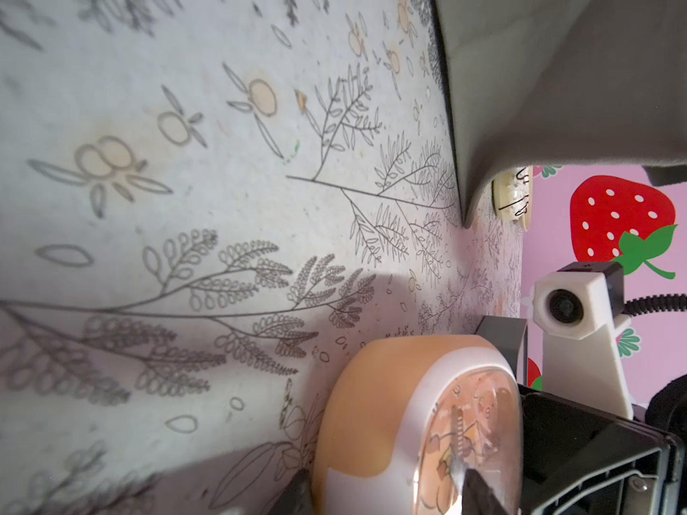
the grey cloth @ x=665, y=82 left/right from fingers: 14 centimetres to the right
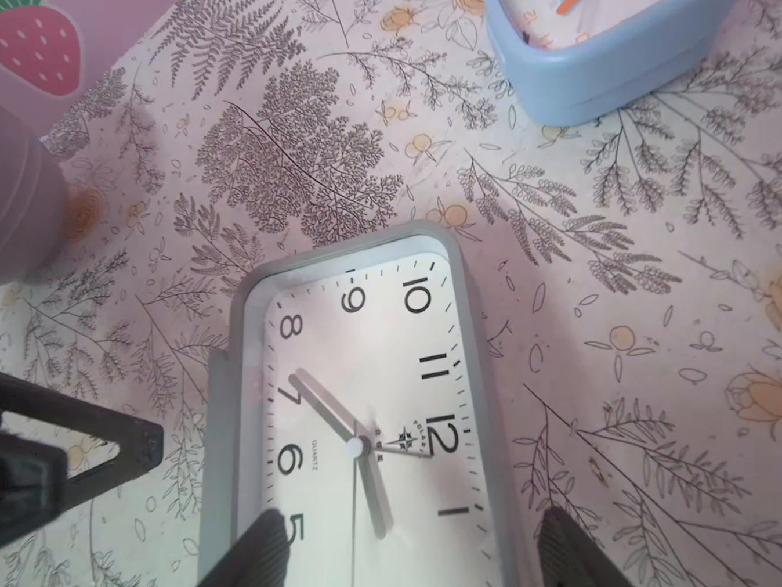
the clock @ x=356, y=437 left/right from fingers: 2 centimetres to the left
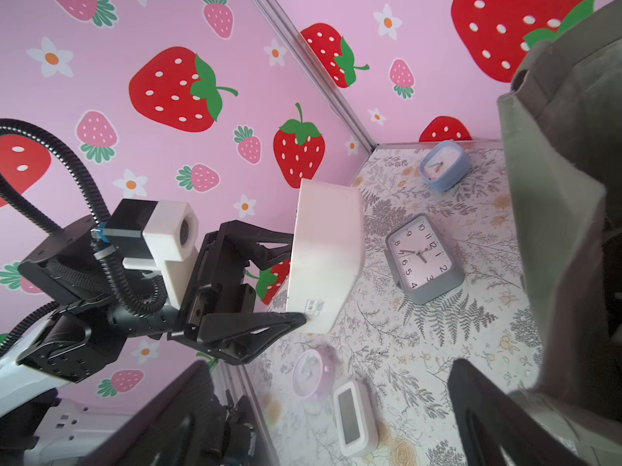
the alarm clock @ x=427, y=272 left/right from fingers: 16 centimetres to the right
